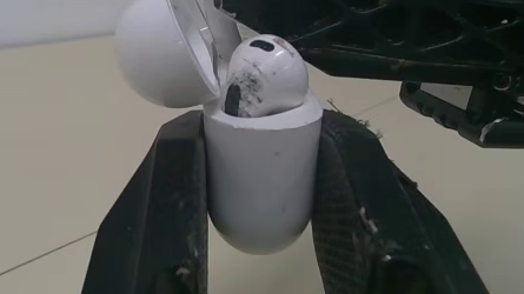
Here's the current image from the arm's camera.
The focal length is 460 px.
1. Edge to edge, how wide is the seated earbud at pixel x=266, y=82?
Roughly 1.4 cm
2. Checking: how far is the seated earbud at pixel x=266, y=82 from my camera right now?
Roughly 7.6 cm
